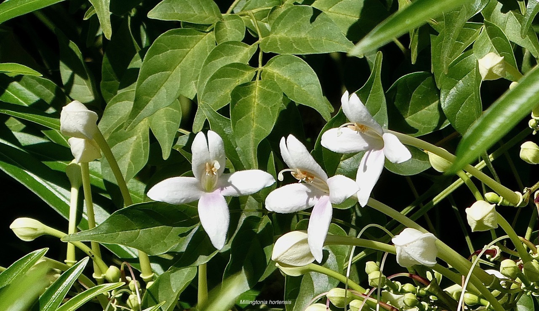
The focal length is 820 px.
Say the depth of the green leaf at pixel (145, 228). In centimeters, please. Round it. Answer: 26 cm
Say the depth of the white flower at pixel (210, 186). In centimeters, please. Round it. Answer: 26 cm
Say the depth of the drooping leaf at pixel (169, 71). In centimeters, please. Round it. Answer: 29 cm
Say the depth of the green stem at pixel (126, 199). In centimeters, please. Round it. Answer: 29 cm
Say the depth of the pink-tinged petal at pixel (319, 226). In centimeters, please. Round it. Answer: 23 cm
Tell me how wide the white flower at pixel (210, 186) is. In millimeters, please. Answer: 37 mm
